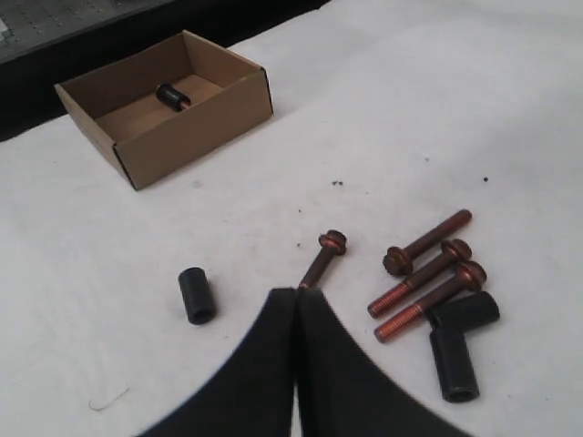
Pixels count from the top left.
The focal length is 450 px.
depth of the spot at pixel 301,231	32.1 centimetres
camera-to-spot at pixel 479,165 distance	34.5 centimetres
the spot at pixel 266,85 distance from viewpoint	40.8 centimetres
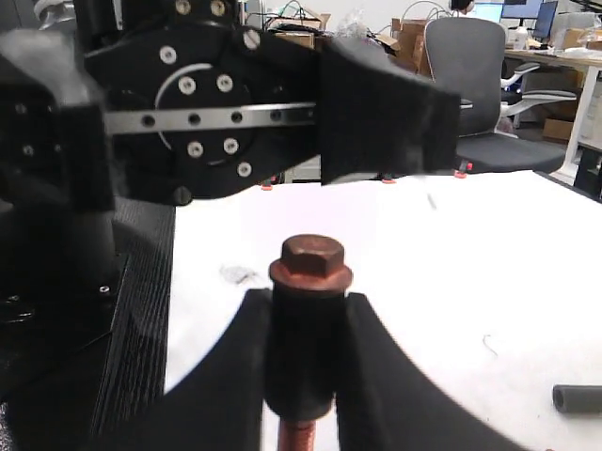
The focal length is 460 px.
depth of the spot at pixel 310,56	17.8 centimetres
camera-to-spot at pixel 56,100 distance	13.1 centimetres
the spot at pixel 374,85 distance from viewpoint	13.5 centimetres
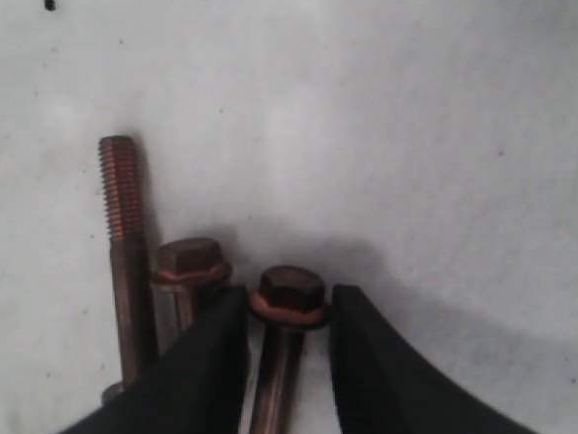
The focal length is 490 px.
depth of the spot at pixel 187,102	13.0 centimetres
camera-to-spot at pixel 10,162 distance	14.3 centimetres
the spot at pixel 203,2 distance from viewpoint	12.6 centimetres
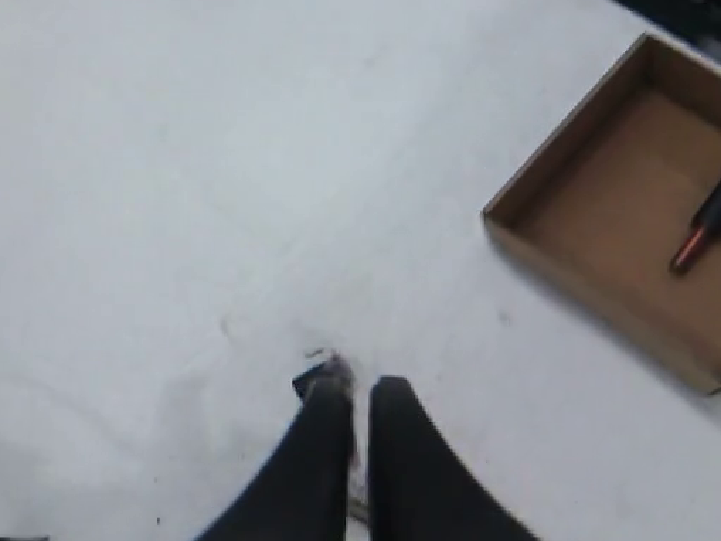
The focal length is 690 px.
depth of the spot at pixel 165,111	52.2 centimetres
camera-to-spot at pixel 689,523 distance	37.8 centimetres
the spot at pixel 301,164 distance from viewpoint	48.4 centimetres
